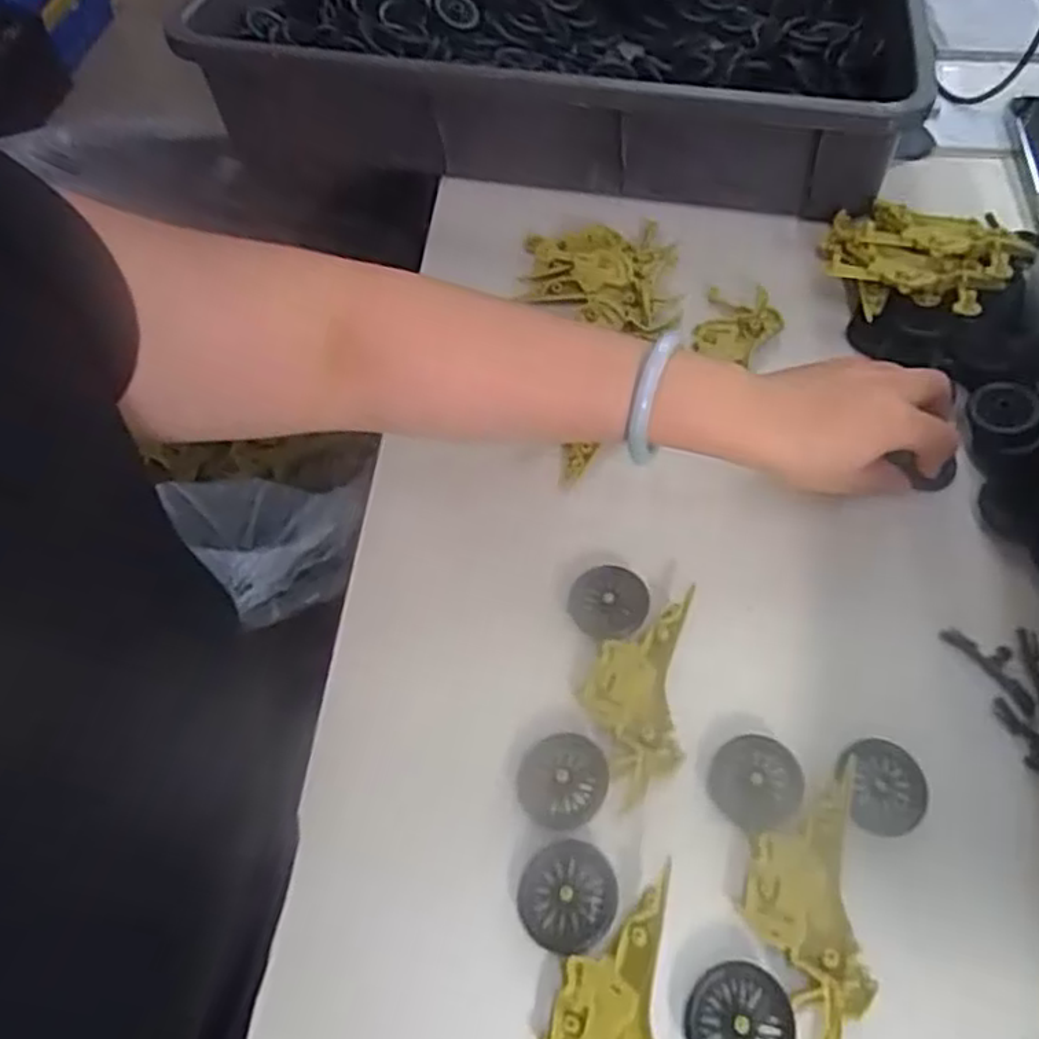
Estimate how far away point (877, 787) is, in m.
0.367
